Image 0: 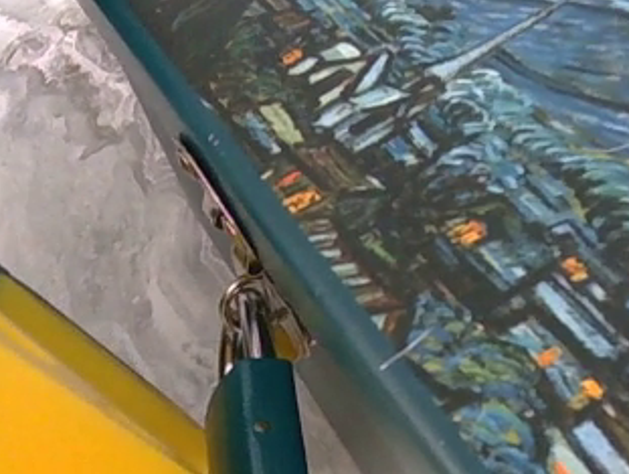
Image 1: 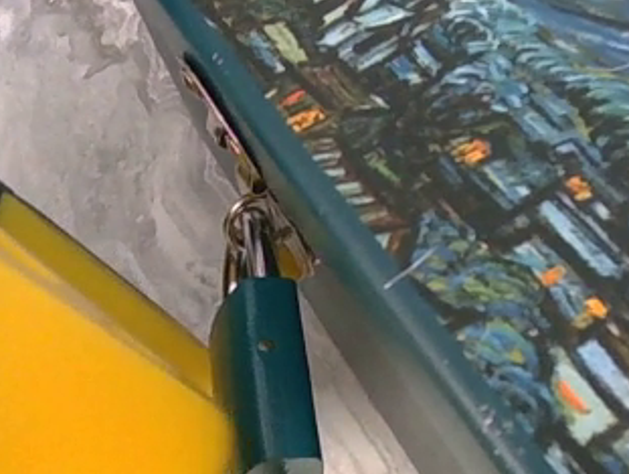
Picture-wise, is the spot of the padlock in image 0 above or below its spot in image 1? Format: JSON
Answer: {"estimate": "below"}
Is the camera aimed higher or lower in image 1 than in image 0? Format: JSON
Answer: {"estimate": "lower"}
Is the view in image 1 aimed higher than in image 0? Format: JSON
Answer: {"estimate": "no"}
